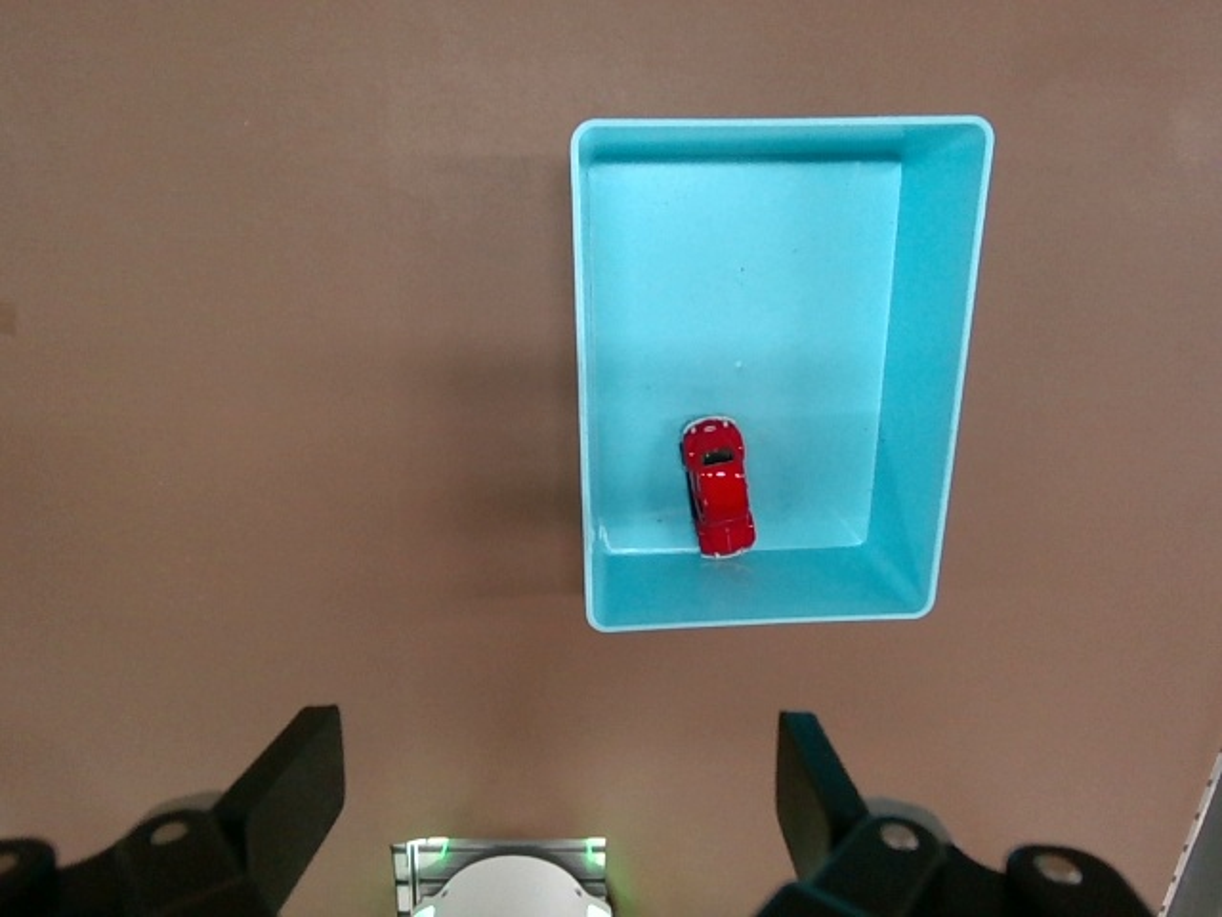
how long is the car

10.7 cm.

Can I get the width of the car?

4.2 cm.

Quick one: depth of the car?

54.2 cm.

